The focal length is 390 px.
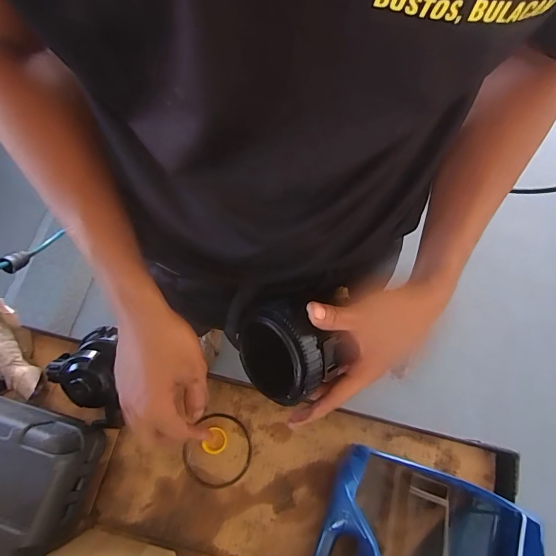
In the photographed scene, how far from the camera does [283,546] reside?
1.532 ft

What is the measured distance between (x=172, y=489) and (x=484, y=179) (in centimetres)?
49.2

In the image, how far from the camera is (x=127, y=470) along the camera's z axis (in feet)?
1.590

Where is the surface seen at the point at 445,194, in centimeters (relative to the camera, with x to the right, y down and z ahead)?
(15.9, -7.9, 36.8)

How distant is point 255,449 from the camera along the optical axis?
0.501 metres

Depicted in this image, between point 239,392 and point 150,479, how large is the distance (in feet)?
0.491

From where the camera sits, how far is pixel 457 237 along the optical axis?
1.188ft

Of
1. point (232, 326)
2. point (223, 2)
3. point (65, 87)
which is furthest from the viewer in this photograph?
point (232, 326)

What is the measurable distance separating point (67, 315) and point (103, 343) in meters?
1.005

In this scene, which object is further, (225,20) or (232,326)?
(232,326)

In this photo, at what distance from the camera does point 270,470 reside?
0.494 metres

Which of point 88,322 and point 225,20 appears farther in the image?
point 88,322

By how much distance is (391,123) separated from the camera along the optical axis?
242mm

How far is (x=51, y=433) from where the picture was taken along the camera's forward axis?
382mm

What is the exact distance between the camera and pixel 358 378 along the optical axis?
381 millimetres

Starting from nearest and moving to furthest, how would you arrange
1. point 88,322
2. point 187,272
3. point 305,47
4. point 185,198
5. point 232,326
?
point 305,47 → point 185,198 → point 187,272 → point 232,326 → point 88,322

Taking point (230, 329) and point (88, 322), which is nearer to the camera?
point (230, 329)

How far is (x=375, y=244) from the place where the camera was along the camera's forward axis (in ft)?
1.196

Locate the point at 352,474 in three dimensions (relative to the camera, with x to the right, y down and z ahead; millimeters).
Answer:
(79, 210, 415)

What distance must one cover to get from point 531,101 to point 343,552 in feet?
1.562

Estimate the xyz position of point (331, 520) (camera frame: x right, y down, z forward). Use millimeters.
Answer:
(57, 260, 416)

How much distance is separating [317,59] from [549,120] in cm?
25.8

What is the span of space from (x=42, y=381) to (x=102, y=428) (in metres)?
0.096
